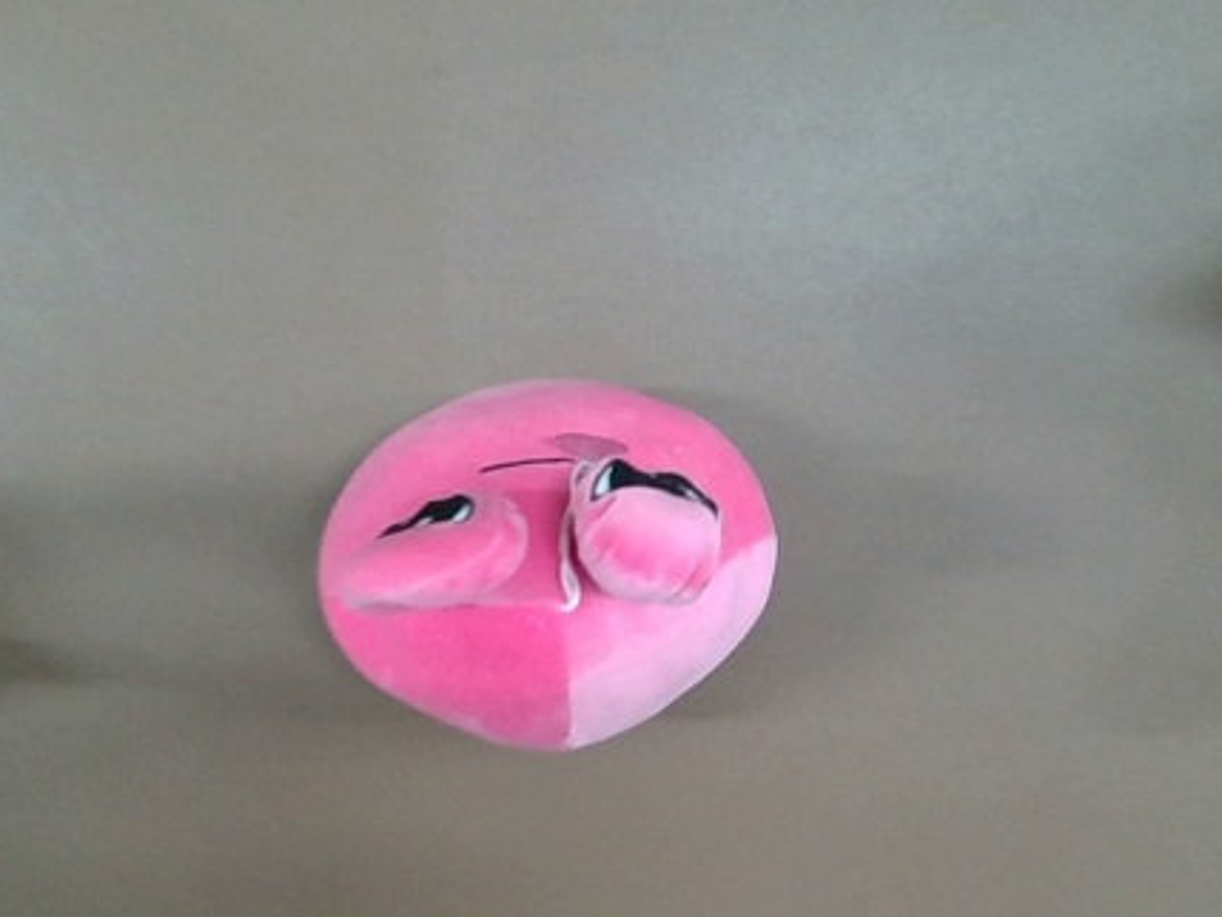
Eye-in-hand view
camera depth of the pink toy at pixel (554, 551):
14.7 inches
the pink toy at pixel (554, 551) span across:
6.5 inches
